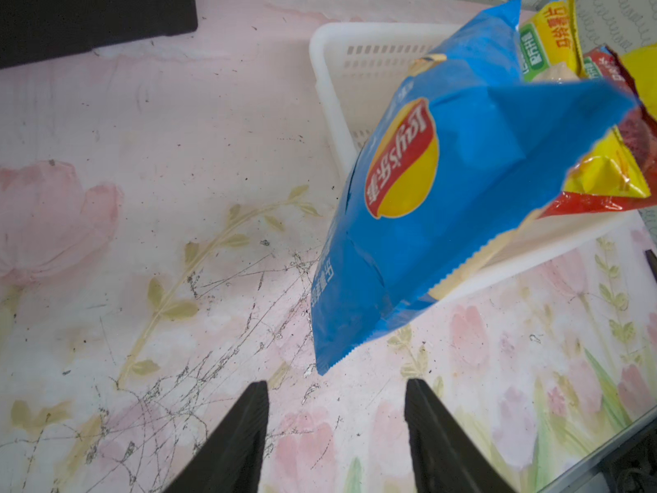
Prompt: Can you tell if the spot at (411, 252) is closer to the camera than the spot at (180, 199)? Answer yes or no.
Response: Yes

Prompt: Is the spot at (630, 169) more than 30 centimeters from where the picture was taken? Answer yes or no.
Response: No

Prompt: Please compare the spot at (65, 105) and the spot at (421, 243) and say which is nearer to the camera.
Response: The spot at (421, 243)

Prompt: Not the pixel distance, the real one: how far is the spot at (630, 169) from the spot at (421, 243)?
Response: Around 21 centimeters

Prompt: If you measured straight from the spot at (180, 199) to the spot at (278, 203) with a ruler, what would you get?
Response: Around 10 centimeters

